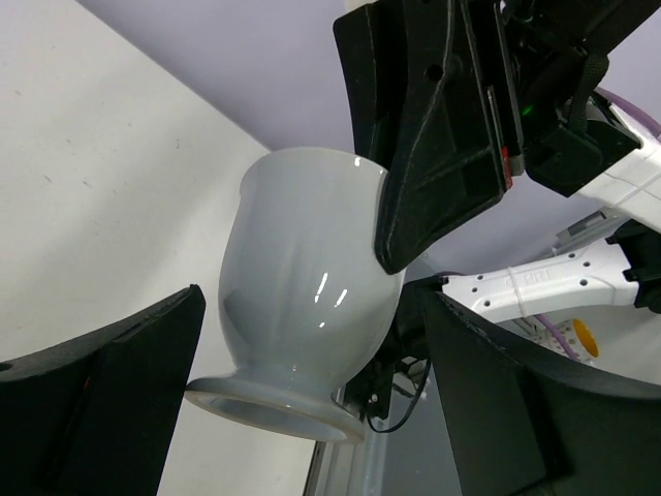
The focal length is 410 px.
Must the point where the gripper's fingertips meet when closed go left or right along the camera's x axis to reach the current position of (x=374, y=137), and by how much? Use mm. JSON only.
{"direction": "right", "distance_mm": 25}

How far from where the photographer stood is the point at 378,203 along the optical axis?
0.152 metres

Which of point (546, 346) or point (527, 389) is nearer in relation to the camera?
point (527, 389)

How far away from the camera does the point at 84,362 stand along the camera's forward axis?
0.082 m

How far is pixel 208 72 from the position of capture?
66.8 cm

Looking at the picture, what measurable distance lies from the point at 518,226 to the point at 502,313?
34.8cm

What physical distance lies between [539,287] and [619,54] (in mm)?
342

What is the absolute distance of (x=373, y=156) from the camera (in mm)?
165

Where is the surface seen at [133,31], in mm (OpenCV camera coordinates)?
(-316, -354, 646)

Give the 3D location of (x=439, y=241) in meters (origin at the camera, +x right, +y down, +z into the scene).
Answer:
(0.222, -0.019, 0.814)

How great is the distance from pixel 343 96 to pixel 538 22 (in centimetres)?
46.0

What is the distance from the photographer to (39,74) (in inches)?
19.12

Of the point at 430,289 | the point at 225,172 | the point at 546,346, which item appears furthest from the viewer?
the point at 546,346

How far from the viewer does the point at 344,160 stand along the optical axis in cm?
14.9

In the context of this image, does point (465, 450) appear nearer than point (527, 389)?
No

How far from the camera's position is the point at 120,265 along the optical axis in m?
0.429

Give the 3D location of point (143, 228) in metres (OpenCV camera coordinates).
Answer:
(-0.216, -0.025, 0.468)

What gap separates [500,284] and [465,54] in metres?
0.350

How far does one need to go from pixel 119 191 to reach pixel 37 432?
46.2cm

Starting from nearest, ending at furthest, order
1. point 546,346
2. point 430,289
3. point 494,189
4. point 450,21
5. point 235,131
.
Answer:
point 450,21, point 494,189, point 430,289, point 235,131, point 546,346

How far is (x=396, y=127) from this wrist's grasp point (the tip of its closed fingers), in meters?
0.081

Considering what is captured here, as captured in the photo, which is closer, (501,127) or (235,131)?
(501,127)

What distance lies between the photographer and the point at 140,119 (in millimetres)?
547

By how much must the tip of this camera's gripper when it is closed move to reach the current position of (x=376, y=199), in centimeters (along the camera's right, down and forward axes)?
(2.4, -3.7, 0.2)

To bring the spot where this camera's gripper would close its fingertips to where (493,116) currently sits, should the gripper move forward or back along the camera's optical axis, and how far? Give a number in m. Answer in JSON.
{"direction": "forward", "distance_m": 0.027}

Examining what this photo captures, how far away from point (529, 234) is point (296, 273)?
28.77 inches

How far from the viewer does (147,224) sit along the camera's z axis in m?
0.473
